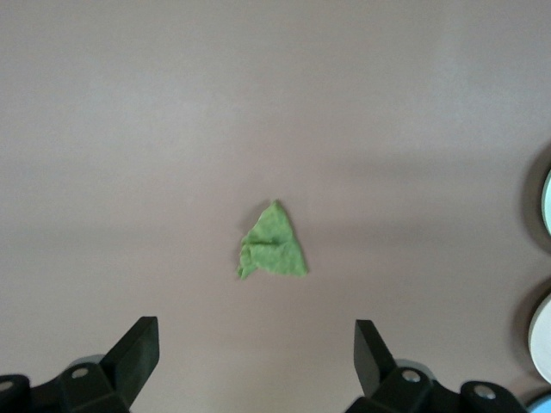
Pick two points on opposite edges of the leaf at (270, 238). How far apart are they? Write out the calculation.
Physical span ≈ 10.0 cm
Edges: (269, 205), (273, 273)
Apparent span = √((273 − 269)² + (273 − 205)²) = 68 px
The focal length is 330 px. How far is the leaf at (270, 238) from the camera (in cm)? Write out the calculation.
Distance from the camera = focal length × physical span / apparent span = 330 × 10.0 / 68 = 48.5 cm
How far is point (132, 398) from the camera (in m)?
0.12
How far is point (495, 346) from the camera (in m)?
0.51
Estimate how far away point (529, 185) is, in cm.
45.8
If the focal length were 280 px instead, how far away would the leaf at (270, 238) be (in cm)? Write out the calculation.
Distance from the camera = focal length × physical span / apparent span = 280 × 10.0 / 68 = 41.2 cm
